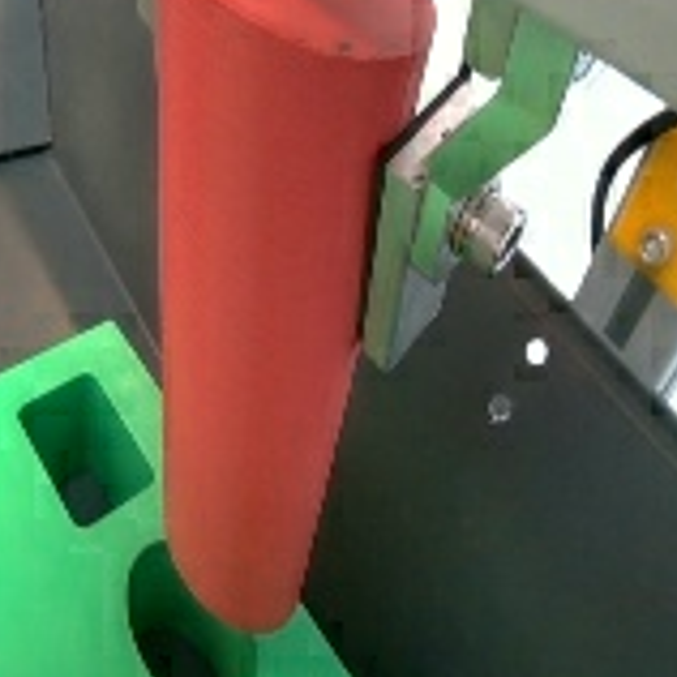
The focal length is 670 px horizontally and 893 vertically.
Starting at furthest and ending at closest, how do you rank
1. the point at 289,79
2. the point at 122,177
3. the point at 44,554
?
the point at 122,177 > the point at 44,554 > the point at 289,79

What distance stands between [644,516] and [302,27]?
0.161 m

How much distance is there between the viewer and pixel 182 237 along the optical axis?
0.129 m

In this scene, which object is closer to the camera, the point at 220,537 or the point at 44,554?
the point at 220,537

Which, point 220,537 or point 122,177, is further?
point 122,177

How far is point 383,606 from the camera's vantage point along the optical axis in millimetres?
272

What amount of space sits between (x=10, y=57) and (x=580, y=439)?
1.262ft

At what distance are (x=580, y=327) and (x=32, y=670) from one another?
7.57 inches

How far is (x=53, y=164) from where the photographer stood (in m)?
0.425

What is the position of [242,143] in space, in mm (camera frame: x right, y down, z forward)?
(-16, -24, 111)

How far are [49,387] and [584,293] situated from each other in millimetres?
218

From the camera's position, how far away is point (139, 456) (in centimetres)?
26.4

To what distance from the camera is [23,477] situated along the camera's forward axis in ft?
0.787

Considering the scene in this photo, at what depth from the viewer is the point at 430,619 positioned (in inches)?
10.14

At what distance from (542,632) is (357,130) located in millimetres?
168

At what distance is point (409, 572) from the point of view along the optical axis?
263mm

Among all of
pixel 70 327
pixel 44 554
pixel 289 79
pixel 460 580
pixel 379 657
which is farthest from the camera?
pixel 70 327

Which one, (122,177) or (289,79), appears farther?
(122,177)

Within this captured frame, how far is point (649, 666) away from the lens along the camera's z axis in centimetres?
20.8

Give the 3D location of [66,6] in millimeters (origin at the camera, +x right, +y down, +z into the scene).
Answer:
(-173, -159, 408)

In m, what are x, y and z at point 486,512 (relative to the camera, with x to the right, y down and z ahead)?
(0.051, 0.046, 0.242)

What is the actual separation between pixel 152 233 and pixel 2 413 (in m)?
0.128

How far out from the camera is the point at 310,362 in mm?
139
